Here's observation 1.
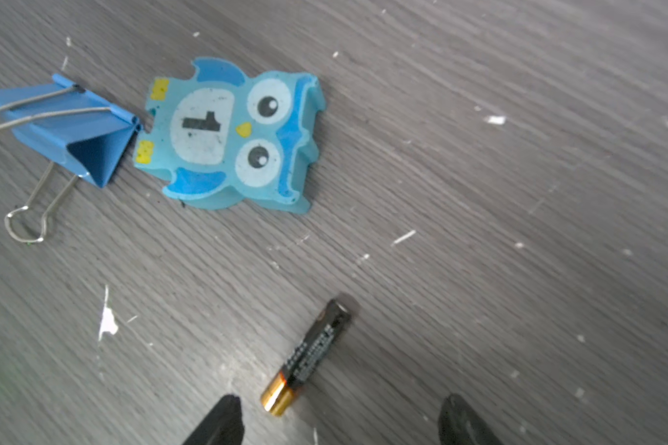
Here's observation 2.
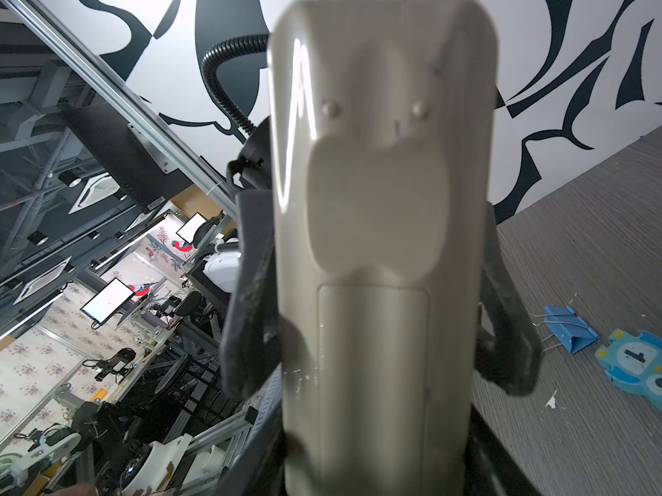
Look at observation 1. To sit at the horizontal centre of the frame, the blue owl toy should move right.
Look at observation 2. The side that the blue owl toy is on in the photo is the right.
